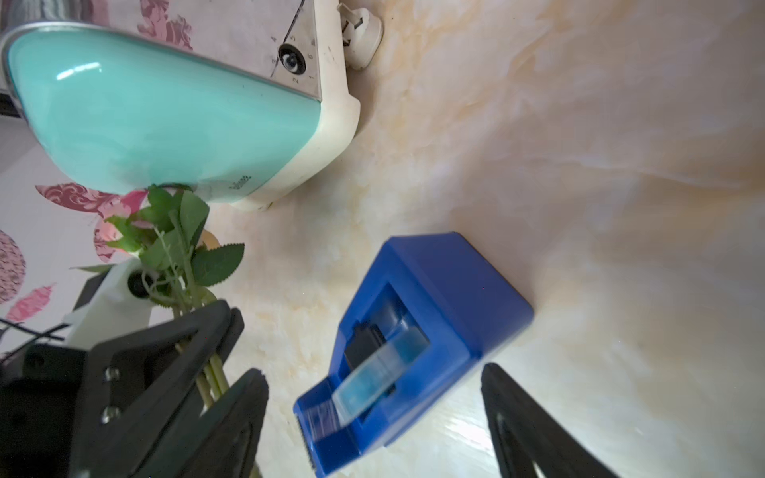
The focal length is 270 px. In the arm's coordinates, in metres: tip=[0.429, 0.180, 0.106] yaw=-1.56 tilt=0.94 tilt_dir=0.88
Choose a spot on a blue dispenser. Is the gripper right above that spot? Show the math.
Blue dispenser: pixel (434, 291)
Going straight down, the gripper lands at: (418, 363)
Gap right in the image ≈ 0.007 m
Gap up in the image ≈ 0.028 m
Image right, in the arm's axes = (cos(yaw), sin(yaw)) = (cos(-1.56), sin(-1.56)) = (0.011, -1.000)
Image up, in the arm's axes = (-sin(yaw), cos(yaw)) = (1.000, 0.011)
Move = gap right × image right + gap up × image up = 0.007 × (0.011, -1.000) + 0.028 × (1.000, 0.011) = (0.028, -0.007) m
New position = tip + move = (0.429, 0.180) + (0.028, -0.007) = (0.457, 0.173) m
Length of the move = √(0.028² + (-0.007)²) = 0.029 m
Lined up (within 0.02 m)? 0.029 ≥ 0.02, so no
